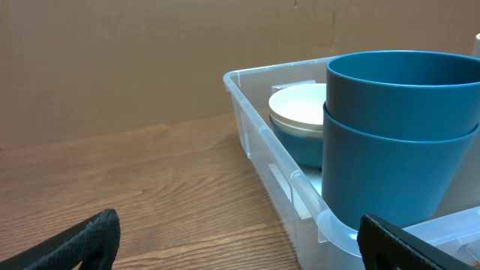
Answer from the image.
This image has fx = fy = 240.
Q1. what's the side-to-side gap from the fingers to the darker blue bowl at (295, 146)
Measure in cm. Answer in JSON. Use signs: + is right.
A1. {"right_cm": 8.1}

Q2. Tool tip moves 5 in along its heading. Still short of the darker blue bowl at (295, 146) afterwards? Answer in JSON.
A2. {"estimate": true}

